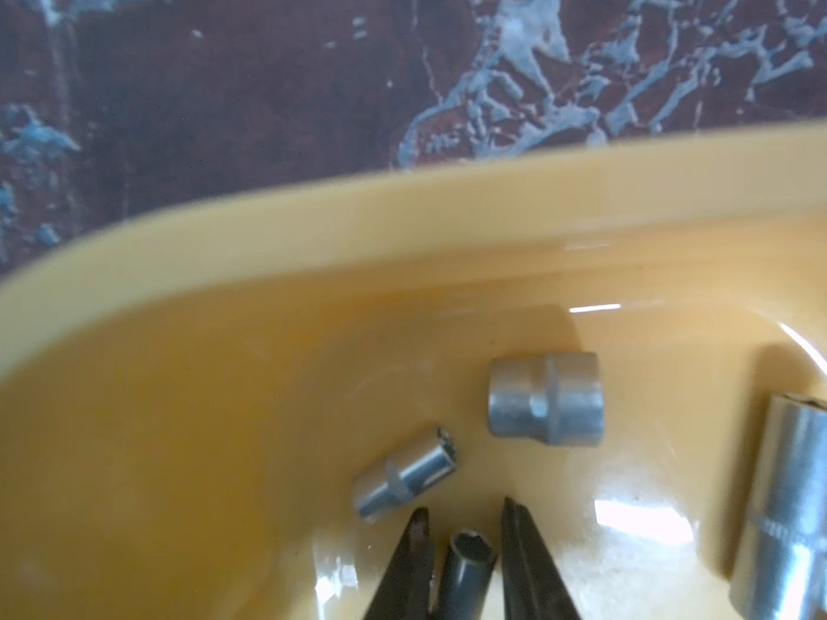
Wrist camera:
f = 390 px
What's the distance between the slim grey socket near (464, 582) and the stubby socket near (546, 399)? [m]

0.043 meters

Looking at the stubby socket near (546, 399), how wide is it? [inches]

0.9 inches

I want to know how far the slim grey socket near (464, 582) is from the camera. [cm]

8.6 centimeters

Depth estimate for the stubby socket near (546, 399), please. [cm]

8.1 centimeters

